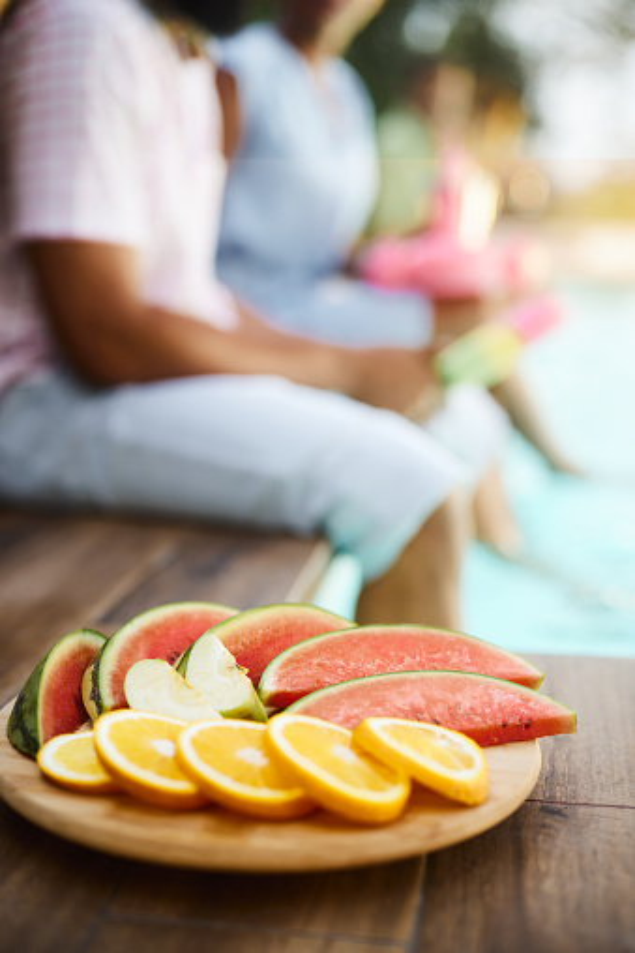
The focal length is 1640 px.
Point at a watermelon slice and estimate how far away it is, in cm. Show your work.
Pixel: (444, 706)
Opposite edges: (291, 706), (575, 718)
Apparent span = √((575 − 291)² + (718 − 706)²) = 284 px
Actual span ≈ 15.9 cm
Depth = focal length × actual span ÷ apparent span = 1640 × 15.9 ÷ 284 = 91.8 cm
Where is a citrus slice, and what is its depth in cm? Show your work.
Pixel: (338, 770)
Opposite edges: (270, 721), (399, 813)
Apparent span = √((399 − 270)² + (813 − 721)²) = 158 px
Actual span ≈ 8.1 cm
Depth = focal length × actual span ÷ apparent span = 1640 × 8.1 ÷ 158 = 84.1 cm
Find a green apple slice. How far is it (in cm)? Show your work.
Pixel: (165, 691)
Opposite edges: (126, 673), (220, 716)
Apparent span = √((220 − 126)² + (716 − 673)²) = 103 px
Actual span ≈ 5.7 cm
Depth = focal length × actual span ÷ apparent span = 1640 × 5.7 ÷ 103 = 90.8 cm
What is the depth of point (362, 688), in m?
0.92
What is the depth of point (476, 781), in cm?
84.9
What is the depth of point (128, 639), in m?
0.96
